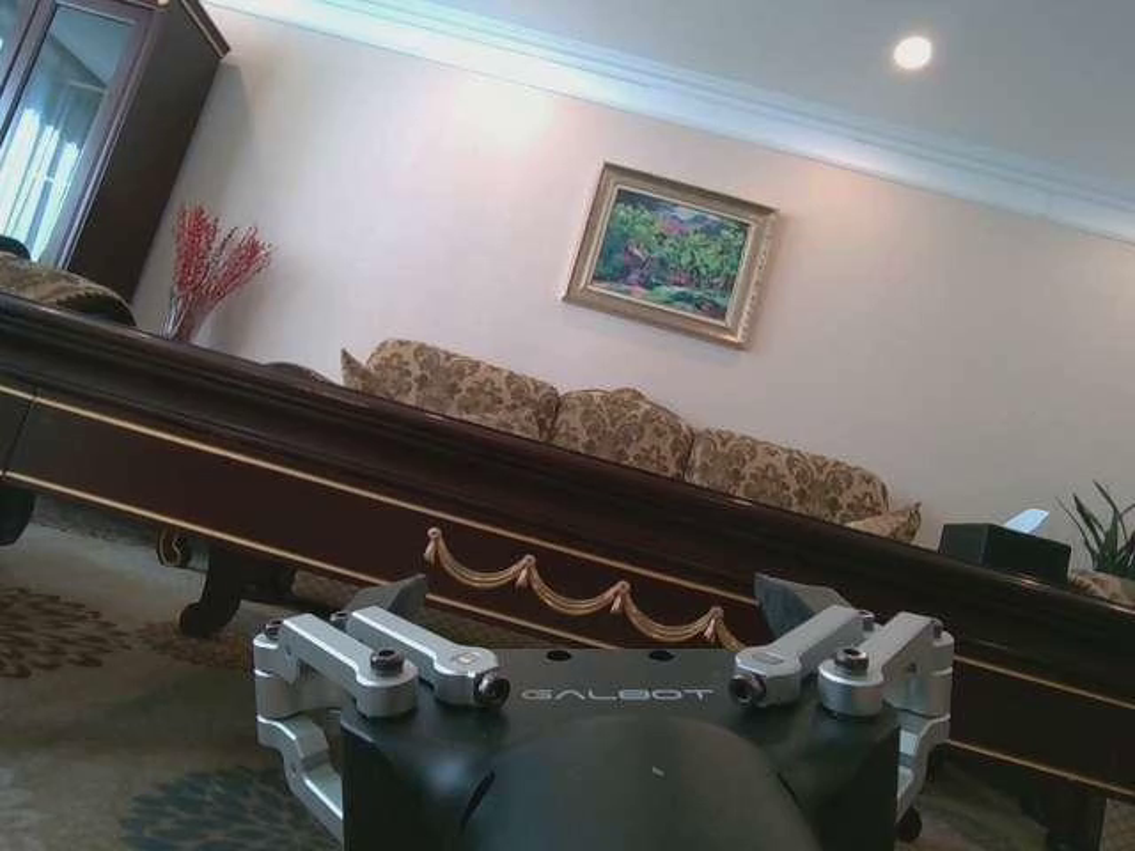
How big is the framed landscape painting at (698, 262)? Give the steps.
Real size ≈ 77.6 cm
Endpoints: (585, 231), (760, 279)
Apparent size = √((760 - 585)² + (279 - 231)²) = 181 px
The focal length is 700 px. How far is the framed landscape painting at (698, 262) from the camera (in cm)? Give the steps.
Depth = focal length · real size / apparent size = 700 · 77.6 / 181 = 300.1 cm
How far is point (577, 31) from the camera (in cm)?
299.6
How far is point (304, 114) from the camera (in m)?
3.07
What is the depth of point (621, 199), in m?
3.01
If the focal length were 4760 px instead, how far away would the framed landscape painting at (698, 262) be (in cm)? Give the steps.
Depth = focal length · real size / apparent size = 4760 · 77.6 / 181 = 2040.8 cm
